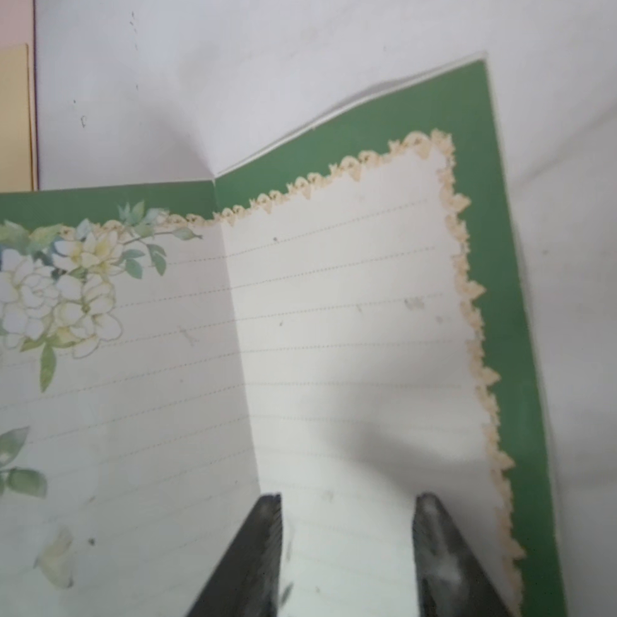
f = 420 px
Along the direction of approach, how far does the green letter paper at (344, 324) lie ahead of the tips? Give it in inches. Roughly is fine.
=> Around 1 inch forward.
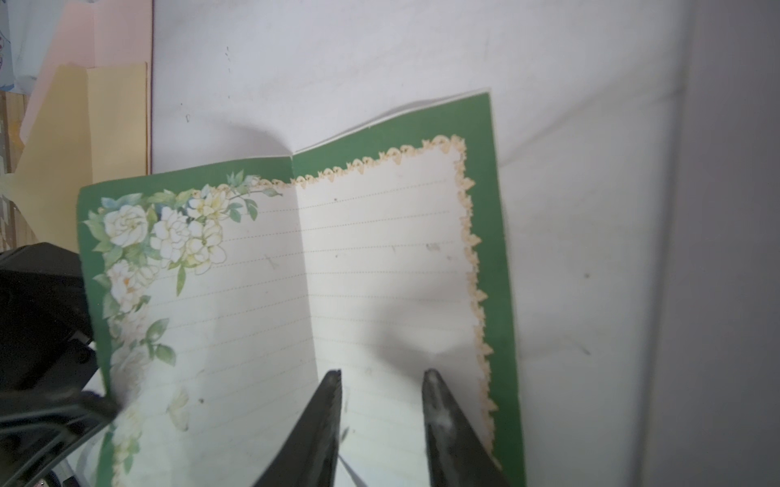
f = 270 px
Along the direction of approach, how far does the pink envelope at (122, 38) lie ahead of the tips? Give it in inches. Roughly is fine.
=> Around 7 inches forward.
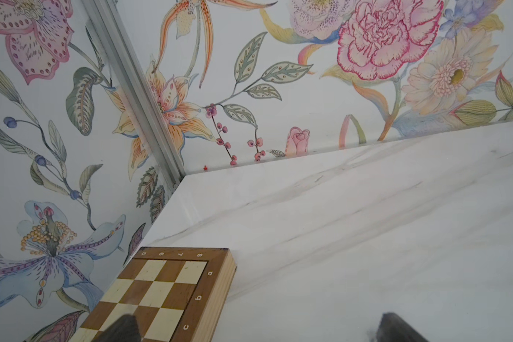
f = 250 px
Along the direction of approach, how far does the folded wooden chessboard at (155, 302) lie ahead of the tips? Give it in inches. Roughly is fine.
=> Around 4 inches forward.
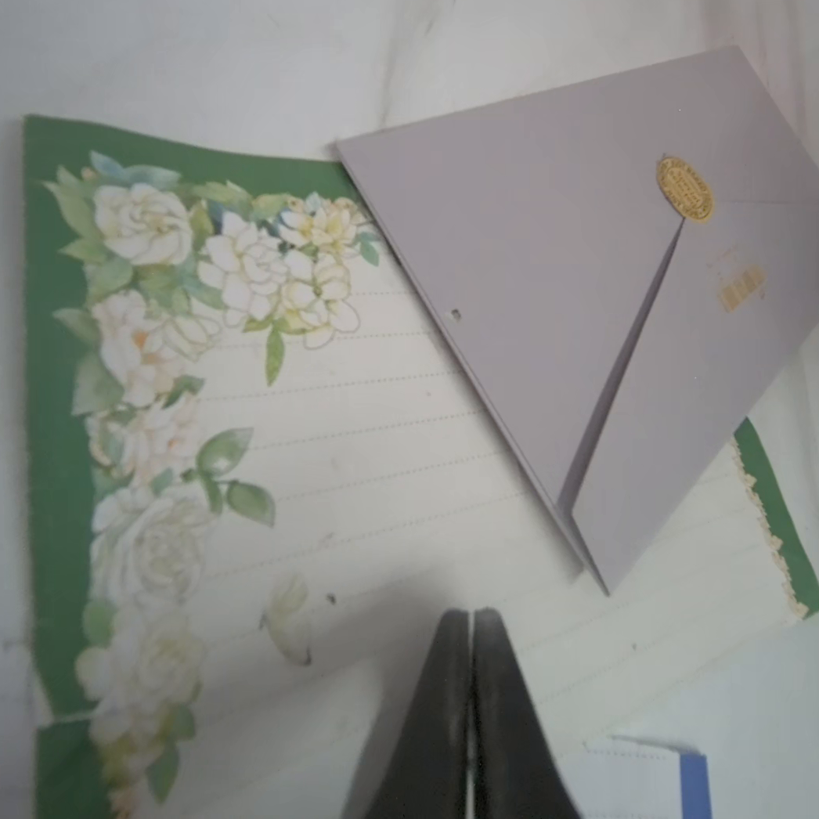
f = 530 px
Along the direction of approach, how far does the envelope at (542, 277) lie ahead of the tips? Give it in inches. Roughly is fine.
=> Around 3 inches forward.
